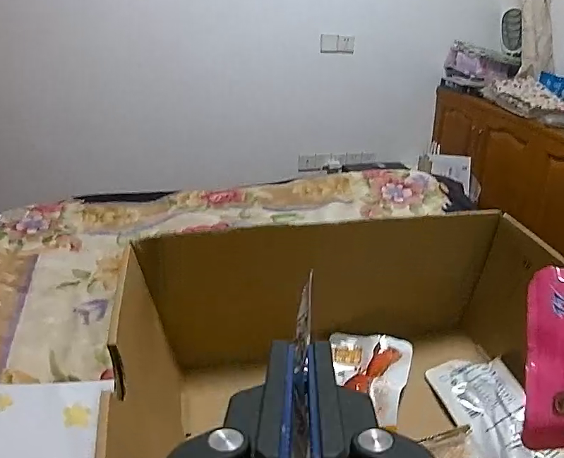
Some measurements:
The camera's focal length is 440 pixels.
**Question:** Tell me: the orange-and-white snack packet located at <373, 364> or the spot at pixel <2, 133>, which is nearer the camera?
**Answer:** The orange-and-white snack packet located at <373, 364> is closer.

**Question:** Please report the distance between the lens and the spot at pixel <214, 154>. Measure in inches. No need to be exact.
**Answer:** Maybe 81 inches.

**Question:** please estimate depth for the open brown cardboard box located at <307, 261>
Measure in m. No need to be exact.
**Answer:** It's 0.32 meters away.

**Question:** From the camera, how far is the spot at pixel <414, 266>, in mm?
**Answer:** About 341 millimeters from the camera.

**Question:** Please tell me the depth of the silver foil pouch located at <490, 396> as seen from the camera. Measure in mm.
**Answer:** Depth: 288 millimeters.

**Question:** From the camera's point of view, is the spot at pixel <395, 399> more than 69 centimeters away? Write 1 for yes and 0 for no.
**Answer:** 0

